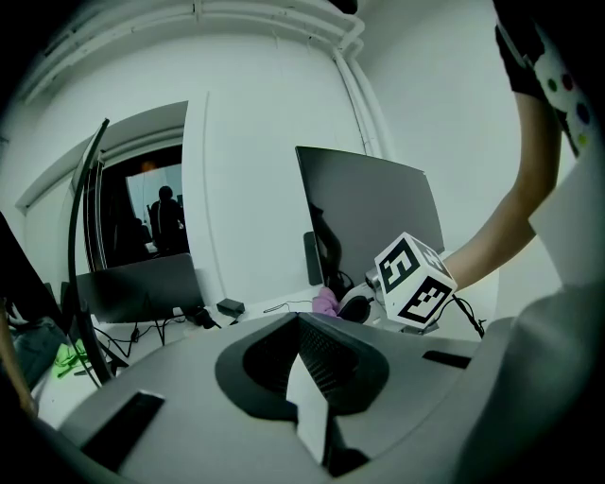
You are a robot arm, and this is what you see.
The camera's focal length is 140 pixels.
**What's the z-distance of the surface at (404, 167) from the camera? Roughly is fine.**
0.44 meters.

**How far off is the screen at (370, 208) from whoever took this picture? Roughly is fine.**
0.34 meters.

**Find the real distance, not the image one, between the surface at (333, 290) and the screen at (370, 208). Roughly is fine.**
0.23 meters.

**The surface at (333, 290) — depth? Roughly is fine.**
0.28 meters.

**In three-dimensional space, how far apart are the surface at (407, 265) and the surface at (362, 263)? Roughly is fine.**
0.19 meters.

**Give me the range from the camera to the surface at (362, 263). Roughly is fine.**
0.31 meters.

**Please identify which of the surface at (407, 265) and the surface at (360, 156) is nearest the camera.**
The surface at (407, 265).

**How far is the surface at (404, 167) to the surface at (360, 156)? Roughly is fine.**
0.23 meters.

